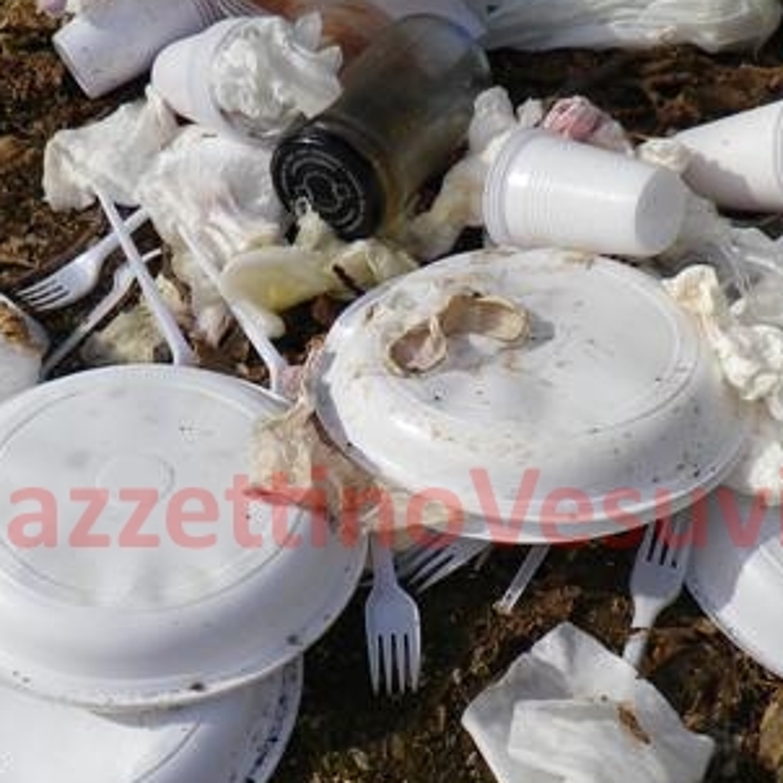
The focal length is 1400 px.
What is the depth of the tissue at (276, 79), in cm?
85.4
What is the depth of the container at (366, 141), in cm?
83.8
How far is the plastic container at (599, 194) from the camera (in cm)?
77.3
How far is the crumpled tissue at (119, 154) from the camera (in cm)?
85.9
